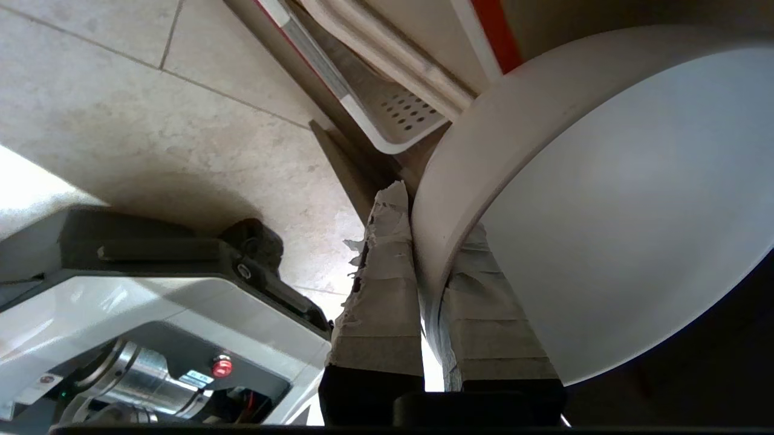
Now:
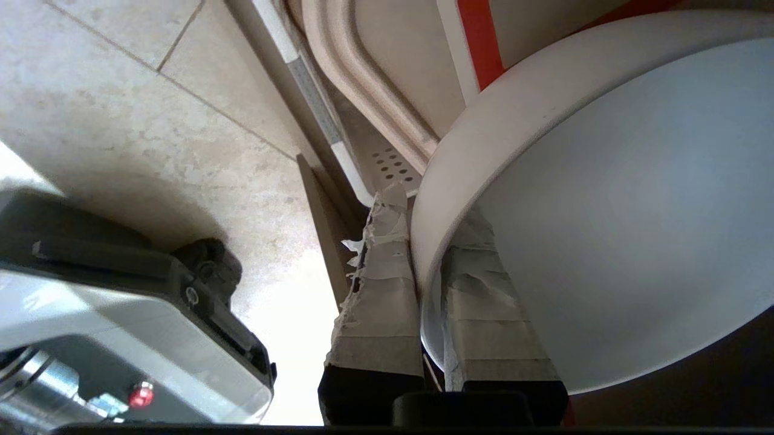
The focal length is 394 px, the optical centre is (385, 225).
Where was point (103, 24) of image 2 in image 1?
[100, 33]
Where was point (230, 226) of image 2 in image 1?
[262, 205]
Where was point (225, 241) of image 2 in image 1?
[261, 219]
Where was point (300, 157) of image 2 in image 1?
[312, 123]
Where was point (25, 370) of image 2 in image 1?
[120, 360]
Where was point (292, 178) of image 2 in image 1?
[309, 146]
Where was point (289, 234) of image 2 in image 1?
[318, 202]
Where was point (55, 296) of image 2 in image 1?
[127, 291]
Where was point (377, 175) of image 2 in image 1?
[389, 123]
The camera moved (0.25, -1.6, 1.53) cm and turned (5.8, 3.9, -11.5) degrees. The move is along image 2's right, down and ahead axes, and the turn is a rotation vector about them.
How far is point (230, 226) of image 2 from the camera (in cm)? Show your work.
Same point in image 1: (262, 205)
Lens distortion: small
Corrected for the turn = (262, 205) rotated by (-5.8, -3.9, 11.5) degrees = (235, 217)
Parallax in y = 217 - 226 = -9 px, too small to triangulate
Depth by eye ≈ 65.0 cm
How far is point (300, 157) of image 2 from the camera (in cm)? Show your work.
Same point in image 1: (312, 123)
Lens distortion: small
Corrected for the turn = (312, 123) rotated by (-5.8, -3.9, 11.5) degrees = (304, 148)
Parallax in y = 148 - 157 = -9 px, too small to triangulate
Depth by eye ≈ 54.9 cm
